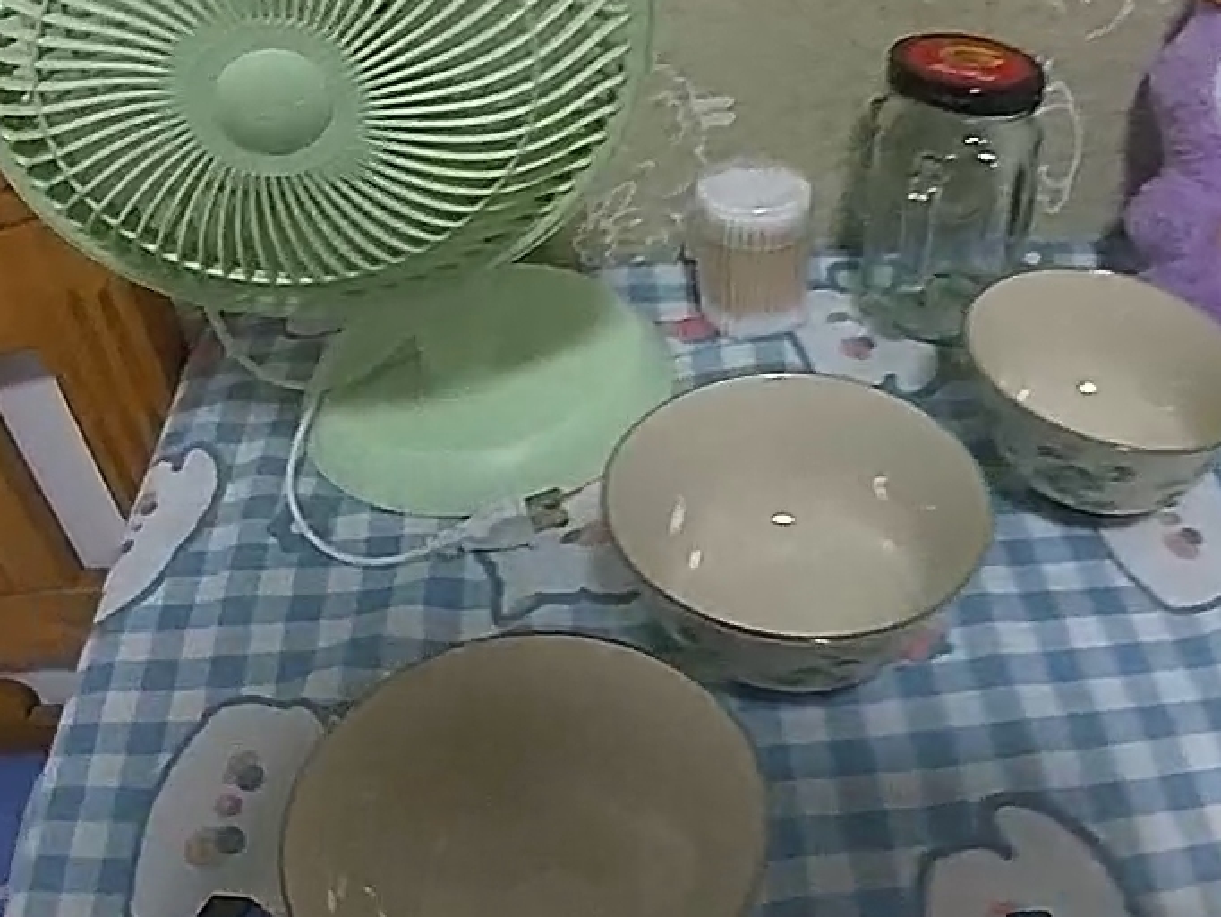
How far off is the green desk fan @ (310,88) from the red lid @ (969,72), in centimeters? Close to 29.4cm.
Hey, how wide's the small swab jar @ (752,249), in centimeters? I'd say 5.8cm.
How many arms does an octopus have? An octopus has eight arms.
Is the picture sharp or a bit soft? The picture is a bit soft, with fine details smeared.
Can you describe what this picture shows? Three bowls, a green fan, a glass jar and a small clear container of thin sticks sit on a blue and white checked cloth, with part of something purple and fluffy at the right.
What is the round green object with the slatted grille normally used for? Blowing air to cool people
